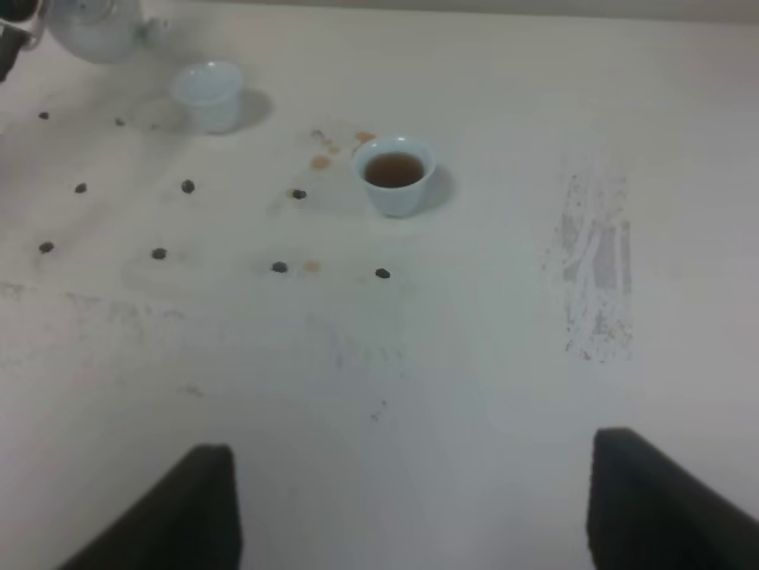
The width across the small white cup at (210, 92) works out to 5.3 cm.
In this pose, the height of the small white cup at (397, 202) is 4.2 cm.
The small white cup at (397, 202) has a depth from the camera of 50.5 cm.
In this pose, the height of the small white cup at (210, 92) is 4.1 cm.
